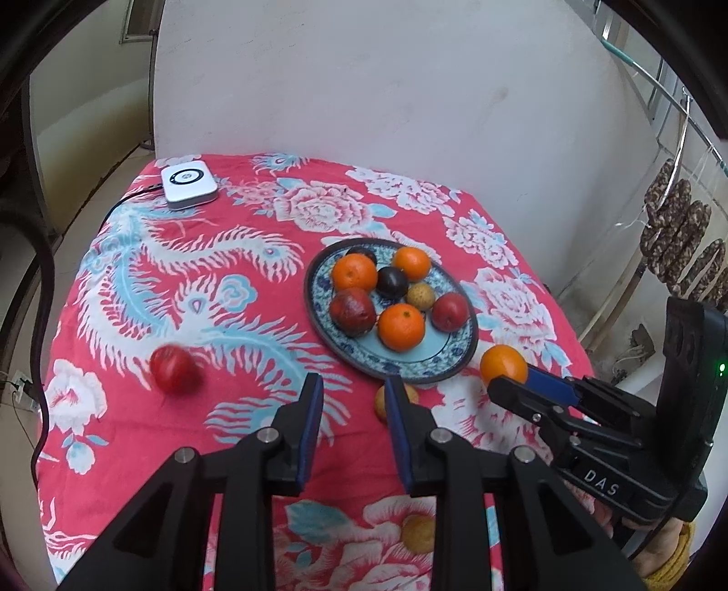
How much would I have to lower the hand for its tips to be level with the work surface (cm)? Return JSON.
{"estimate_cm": 4.4}
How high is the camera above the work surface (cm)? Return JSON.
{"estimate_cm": 16.3}
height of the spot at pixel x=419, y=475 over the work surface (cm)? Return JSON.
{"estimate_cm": 9.1}
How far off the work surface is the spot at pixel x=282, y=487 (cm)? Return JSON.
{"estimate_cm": 7.8}
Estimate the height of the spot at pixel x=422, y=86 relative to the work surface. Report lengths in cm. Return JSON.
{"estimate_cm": 16.0}
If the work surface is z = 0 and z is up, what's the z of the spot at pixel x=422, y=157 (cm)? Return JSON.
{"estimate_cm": 4.2}
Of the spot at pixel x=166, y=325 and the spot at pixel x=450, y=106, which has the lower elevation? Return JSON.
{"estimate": "spot at pixel x=166, y=325"}
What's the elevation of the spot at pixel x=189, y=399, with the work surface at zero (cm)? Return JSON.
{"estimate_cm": 0.0}
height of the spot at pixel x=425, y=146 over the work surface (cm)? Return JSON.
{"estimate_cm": 6.4}
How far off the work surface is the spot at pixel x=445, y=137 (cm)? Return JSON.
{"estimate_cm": 9.0}
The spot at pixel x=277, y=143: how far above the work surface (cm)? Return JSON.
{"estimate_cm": 2.5}
